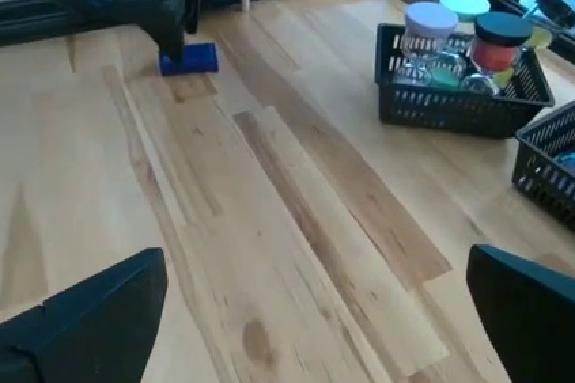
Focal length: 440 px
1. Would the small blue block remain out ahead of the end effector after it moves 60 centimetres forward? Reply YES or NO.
NO
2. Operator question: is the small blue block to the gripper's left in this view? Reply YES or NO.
YES
